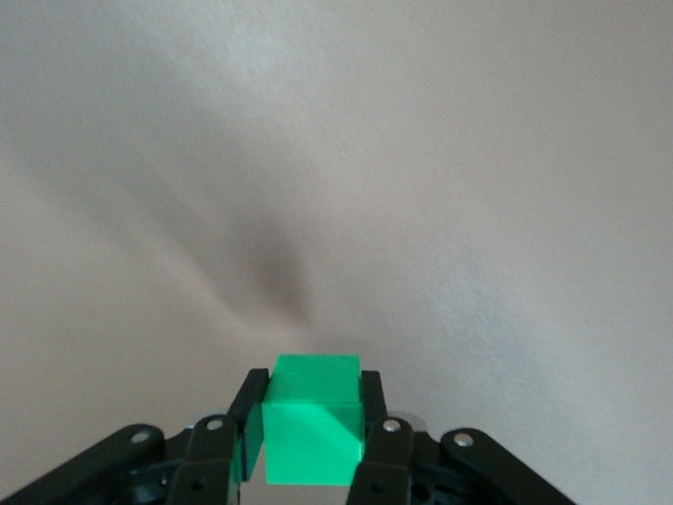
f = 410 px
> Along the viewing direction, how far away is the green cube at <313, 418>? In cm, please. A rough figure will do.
about 14 cm
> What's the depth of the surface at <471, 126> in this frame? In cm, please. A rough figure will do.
about 20 cm
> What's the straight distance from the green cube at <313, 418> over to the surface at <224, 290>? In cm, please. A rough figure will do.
about 11 cm
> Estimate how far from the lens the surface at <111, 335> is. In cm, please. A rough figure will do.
about 23 cm
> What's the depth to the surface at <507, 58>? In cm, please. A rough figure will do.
about 20 cm
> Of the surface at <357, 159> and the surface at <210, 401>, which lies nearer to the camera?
the surface at <357, 159>
